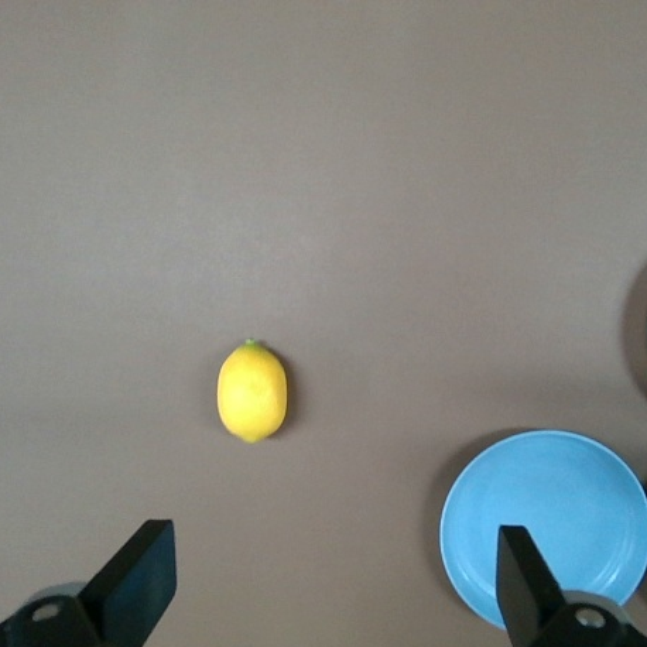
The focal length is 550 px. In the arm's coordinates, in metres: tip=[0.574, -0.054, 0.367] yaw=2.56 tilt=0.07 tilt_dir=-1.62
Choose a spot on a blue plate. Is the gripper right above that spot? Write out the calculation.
Blue plate: at (557, 483)
Going straight down, the gripper lands at: (375, 398)
Offset right in the image: about 0.173 m
Offset up in the image: about -0.084 m
Image right, in the arm's axes = (cos(yaw), sin(yaw)) = (cos(2.56), sin(2.56)) = (-0.836, 0.549)
Image up, in the arm's axes = (-sin(yaw), cos(yaw)) = (-0.549, -0.836)
Move = offset right * image right + offset up * image up = 0.173 * (-0.836, 0.549) + (-0.084) * (-0.549, -0.836) = (-0.099, 0.165) m
New position = tip + move = (0.574, -0.054) + (-0.099, 0.165) = (0.475, 0.111) m
Length of the move = sqrt((-0.099)^2 + 0.165^2) = 0.192 m
Lined up (within 0.02 m)? 0.192 >= 0.02, so no
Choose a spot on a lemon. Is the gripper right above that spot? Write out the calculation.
Lemon: at (252, 396)
Going straight down, the gripper lands at: (375, 398)
Offset right in the image: about -0.105 m
Offset up in the image: about 0.010 m
Image right, in the arm's axes = (cos(yaw), sin(yaw)) = (cos(2.56), sin(2.56)) = (-0.836, 0.549)
Image up, in the arm's axes = (-sin(yaw), cos(yaw)) = (-0.549, -0.836)
Move = offset right * image right + offset up * image up = -0.105 * (-0.836, 0.549) + 0.010 * (-0.549, -0.836) = (0.082, -0.066) m
New position = tip + move = (0.574, -0.054) + (0.082, -0.066) = (0.656, -0.120) m
Length of the move = sqrt(0.082^2 + (-0.066)^2) = 0.105 m
Lined up (within 0.02 m)? 0.105 >= 0.02, so no
